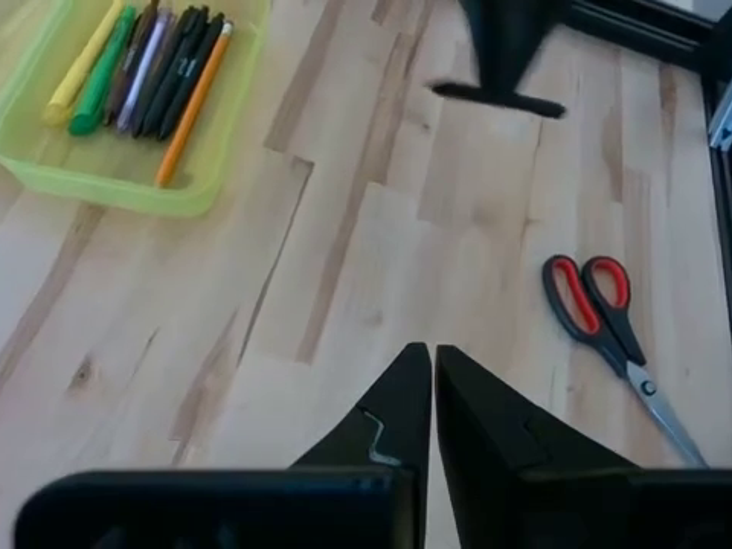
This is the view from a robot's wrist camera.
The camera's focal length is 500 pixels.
The spot at pixel column 11, row 383 closer than the spot at pixel column 298, row 202? Answer yes or no.
Answer:
yes
Please verify whether the lens is less than 10cm from the spot at pixel column 357, row 452. Answer yes or no.
Answer:
yes
Could you estimate how far the spot at pixel column 8, row 269 is from the camera in centimetres?
Answer:
roughly 31.4cm
How far off is the spot at pixel column 11, row 383 from the spot at pixel column 357, row 452 in centimetres?
Answer:
roughly 30.4cm
Looking at this photo, is the spot at pixel column 185, row 288 farther from the camera than the spot at pixel column 705, row 189? Answer yes or no.
Answer:
no
